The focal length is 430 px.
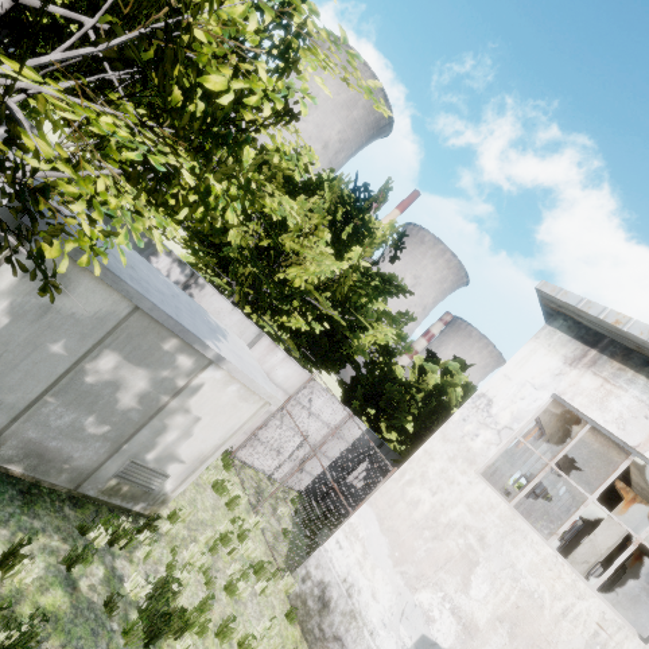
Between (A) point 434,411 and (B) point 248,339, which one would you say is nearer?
(B) point 248,339

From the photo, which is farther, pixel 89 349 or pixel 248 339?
pixel 248 339

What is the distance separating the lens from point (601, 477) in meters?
20.4

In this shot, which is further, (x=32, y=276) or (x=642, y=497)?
(x=642, y=497)

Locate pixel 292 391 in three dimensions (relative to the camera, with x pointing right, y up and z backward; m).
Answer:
(-1.08, -2.15, -14.63)

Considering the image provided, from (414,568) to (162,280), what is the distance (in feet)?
26.9

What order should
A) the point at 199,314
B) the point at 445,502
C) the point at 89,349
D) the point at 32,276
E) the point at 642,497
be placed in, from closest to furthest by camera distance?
the point at 32,276, the point at 89,349, the point at 199,314, the point at 445,502, the point at 642,497

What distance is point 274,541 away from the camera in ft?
41.9

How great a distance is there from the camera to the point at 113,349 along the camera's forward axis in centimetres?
654

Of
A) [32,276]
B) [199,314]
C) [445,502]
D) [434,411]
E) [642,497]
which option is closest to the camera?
[32,276]

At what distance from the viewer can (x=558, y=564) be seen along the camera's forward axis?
29.3ft

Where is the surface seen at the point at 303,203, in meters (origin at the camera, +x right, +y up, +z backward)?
(-0.53, 3.04, -10.49)

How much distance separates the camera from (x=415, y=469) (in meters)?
11.2

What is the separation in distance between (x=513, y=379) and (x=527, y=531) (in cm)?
339

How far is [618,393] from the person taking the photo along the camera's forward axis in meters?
9.88

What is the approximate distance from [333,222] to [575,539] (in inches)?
841

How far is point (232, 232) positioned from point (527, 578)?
11.3 metres

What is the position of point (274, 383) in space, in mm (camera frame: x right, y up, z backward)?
(-1642, -1805, -13996)

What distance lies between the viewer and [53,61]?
10.9 feet

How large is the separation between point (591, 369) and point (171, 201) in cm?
1021

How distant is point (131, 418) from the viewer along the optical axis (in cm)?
736

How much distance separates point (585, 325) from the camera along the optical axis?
36.0 ft

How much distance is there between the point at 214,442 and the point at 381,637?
5494 mm
